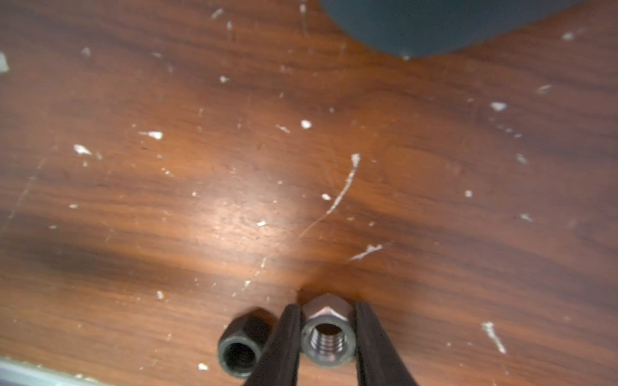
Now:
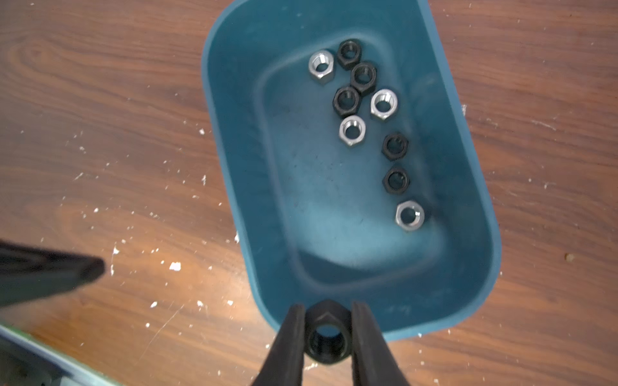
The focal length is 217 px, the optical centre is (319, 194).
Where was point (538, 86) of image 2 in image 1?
out of view
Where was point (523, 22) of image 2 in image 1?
out of view
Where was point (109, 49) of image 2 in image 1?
out of view
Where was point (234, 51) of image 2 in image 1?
out of view
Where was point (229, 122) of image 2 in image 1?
out of view
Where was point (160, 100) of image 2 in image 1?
out of view
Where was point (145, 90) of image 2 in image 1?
out of view
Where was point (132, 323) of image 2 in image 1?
out of view
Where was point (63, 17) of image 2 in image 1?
out of view
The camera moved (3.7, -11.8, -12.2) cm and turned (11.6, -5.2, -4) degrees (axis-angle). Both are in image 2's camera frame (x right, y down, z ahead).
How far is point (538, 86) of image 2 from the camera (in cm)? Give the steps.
Same point in image 1: out of view, so can't triangulate
Depth by eye ~ 19.0 cm
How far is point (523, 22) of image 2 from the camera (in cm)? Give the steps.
Same point in image 1: out of view, so can't triangulate
Depth by eye ~ 19.6 cm
